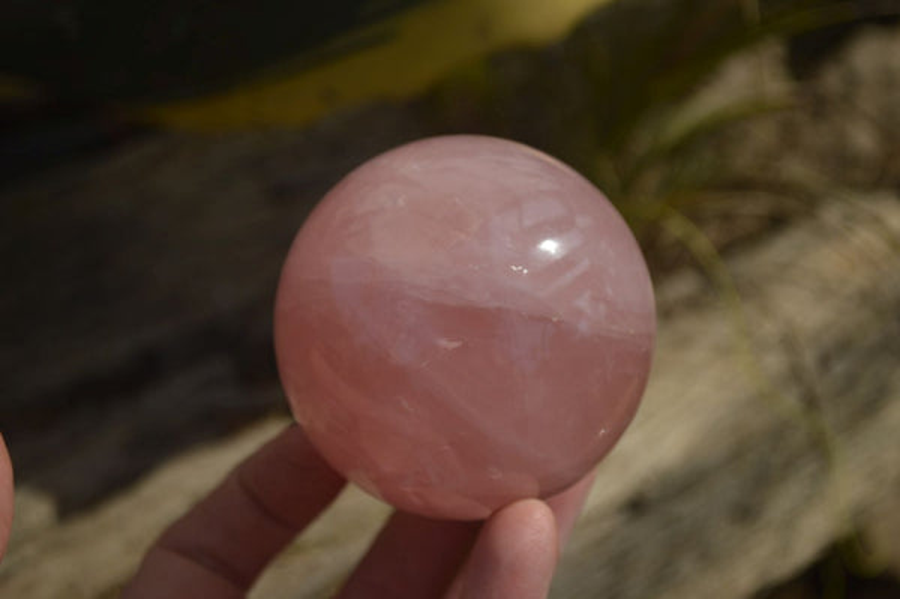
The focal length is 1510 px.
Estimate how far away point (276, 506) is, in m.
0.304
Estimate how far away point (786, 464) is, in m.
0.377
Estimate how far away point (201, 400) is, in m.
0.377
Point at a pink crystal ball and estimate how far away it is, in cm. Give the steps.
Location: (464, 325)
Edge pixels: (329, 460), (599, 192)
Span in pixels = √((599 - 329)² + (460 - 192)²) = 380 px
True span ≈ 6.5 cm
Distance from the camera = focal length × true span / span in pixels = 1510 × 6.5 / 380 = 25.8 cm
